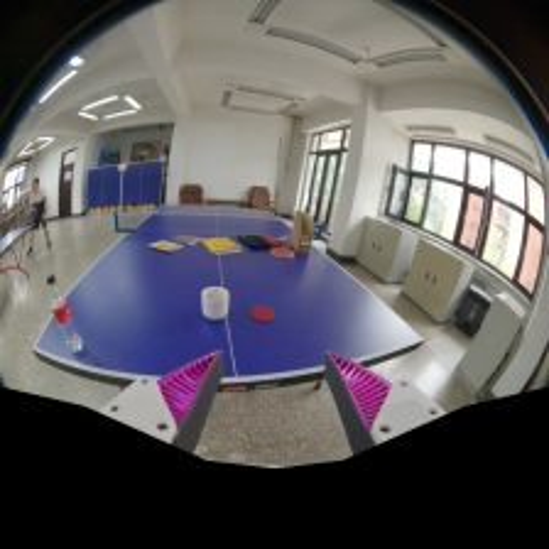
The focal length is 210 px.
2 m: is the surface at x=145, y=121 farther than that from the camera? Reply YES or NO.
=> YES.
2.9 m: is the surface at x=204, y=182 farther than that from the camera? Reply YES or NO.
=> YES.
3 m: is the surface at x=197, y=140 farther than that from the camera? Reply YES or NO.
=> YES.
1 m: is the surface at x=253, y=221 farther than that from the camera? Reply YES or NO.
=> YES.
